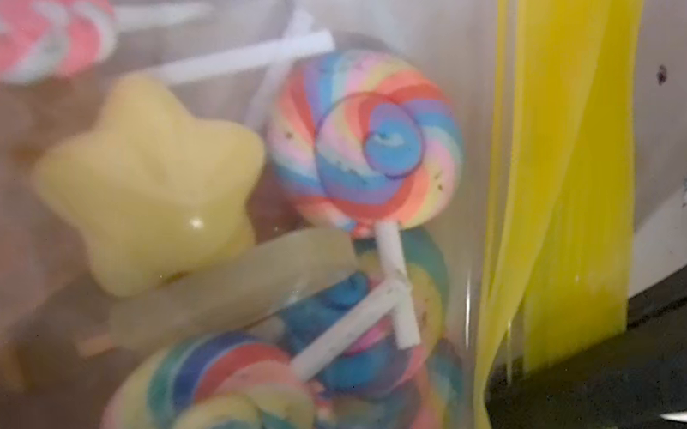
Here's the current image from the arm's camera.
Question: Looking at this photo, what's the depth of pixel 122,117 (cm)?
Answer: 7.8 centimetres

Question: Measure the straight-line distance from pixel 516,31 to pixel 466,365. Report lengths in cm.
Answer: 5.3 centimetres

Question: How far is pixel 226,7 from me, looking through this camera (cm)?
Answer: 9.0 centimetres

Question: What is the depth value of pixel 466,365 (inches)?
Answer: 3.8 inches

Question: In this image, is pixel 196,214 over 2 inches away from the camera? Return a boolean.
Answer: True

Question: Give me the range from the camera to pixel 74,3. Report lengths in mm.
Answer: 87 millimetres

